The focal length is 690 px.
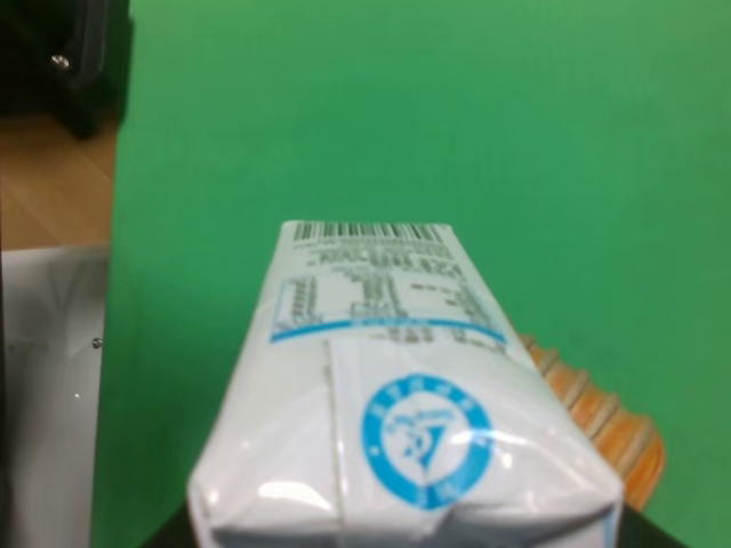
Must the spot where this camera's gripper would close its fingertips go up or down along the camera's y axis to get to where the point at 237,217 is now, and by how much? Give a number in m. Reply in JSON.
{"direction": "up", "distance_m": 0.062}

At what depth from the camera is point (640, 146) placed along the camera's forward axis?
417 mm

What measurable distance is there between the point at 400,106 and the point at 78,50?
176mm

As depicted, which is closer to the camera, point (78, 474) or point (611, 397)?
point (611, 397)

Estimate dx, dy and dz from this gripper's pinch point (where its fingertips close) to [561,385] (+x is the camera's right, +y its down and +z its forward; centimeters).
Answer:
(9.6, 2.6, 23.6)

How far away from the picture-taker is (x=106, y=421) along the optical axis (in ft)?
1.181

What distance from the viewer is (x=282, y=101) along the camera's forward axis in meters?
0.402

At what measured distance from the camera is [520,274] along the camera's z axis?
0.401 m

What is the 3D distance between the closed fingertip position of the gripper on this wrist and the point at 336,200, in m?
0.278

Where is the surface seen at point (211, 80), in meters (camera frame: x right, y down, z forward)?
(-0.090, -0.112, 0.403)

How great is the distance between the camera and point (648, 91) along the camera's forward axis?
16.75 inches

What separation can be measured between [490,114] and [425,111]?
0.039 meters

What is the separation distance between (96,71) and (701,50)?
0.353 m

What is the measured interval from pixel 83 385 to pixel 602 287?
0.359 meters

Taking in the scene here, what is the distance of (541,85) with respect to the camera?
16.66 inches

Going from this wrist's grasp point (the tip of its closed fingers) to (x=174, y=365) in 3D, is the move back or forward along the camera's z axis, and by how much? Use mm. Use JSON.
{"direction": "forward", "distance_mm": 245}

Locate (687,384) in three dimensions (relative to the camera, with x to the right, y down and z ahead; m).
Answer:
(0.172, 0.059, 0.379)

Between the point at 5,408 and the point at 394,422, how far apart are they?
50.6cm

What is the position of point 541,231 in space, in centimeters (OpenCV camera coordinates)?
(10.2, -2.6, 40.7)

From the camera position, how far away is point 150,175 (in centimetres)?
39.0

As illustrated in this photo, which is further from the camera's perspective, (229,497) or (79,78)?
(79,78)

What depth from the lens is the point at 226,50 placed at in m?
0.407

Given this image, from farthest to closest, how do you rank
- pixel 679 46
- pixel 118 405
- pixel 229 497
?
pixel 679 46, pixel 118 405, pixel 229 497

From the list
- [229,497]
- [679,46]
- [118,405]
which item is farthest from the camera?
[679,46]

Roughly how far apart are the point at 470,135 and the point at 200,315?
18.6cm

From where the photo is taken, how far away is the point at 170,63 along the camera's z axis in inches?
15.90

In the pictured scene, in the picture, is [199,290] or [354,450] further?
[199,290]
